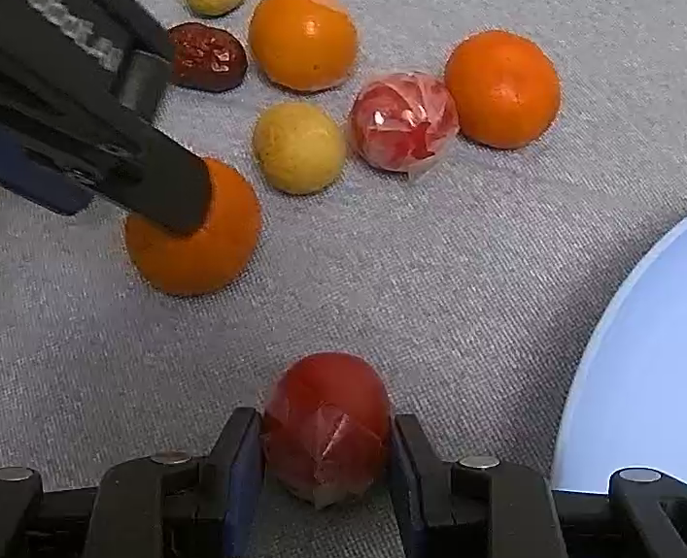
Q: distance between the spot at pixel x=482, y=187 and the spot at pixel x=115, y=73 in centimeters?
Just about 14 centimetres.
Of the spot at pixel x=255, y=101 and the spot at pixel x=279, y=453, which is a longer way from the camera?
The spot at pixel x=255, y=101, by depth.
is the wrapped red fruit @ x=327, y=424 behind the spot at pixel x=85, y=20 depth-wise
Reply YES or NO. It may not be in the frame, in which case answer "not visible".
YES
